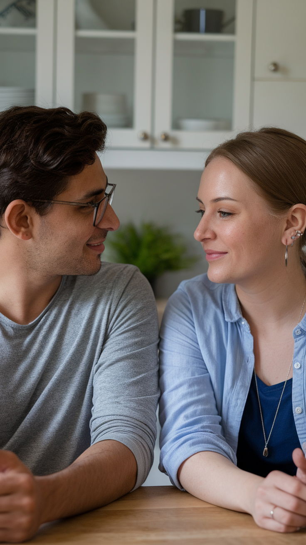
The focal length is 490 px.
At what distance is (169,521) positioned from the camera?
0.80m

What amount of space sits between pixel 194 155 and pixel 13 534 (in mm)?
1888

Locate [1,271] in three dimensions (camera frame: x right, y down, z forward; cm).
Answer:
(-37, 0, 118)

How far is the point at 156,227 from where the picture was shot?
2715 mm

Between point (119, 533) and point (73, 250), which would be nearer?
point (119, 533)

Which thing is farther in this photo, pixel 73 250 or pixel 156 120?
pixel 156 120

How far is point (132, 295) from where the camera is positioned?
1.23m

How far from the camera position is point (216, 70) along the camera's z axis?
7.62 ft

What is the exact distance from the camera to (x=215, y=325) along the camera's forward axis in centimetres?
122

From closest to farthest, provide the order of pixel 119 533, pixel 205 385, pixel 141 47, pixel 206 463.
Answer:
pixel 119 533
pixel 206 463
pixel 205 385
pixel 141 47

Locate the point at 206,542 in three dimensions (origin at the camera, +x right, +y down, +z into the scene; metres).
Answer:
(0.08, 0.40, 0.73)

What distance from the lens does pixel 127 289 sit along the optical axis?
1243 mm

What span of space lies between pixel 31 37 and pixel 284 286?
1736mm

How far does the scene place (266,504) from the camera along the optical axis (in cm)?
80

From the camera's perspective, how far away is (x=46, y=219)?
3.81 ft

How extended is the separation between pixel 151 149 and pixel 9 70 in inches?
29.3

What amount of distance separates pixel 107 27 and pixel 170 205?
958 mm

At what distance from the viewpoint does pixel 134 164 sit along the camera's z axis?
230 cm

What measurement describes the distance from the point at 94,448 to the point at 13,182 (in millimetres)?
614

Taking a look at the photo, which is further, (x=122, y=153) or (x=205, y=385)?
(x=122, y=153)

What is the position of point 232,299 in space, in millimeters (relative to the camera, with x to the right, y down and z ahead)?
(204, 70, 1263)

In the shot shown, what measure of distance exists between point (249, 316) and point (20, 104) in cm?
158

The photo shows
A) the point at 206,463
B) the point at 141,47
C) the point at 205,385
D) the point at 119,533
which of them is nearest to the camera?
the point at 119,533
